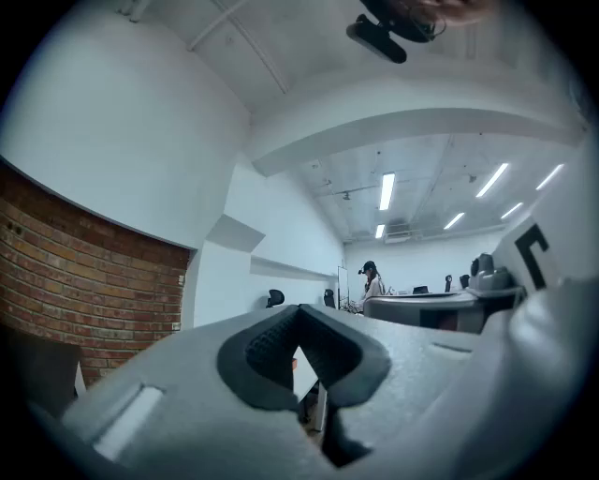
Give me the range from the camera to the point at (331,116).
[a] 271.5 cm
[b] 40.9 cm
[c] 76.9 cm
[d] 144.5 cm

c

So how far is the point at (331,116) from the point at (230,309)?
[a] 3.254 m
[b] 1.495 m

b

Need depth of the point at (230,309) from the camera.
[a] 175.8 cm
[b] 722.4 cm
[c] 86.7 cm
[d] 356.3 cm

c

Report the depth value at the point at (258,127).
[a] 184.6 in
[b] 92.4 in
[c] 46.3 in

c

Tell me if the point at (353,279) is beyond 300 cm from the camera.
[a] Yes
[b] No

a

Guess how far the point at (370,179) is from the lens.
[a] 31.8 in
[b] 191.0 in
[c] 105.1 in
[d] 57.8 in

c

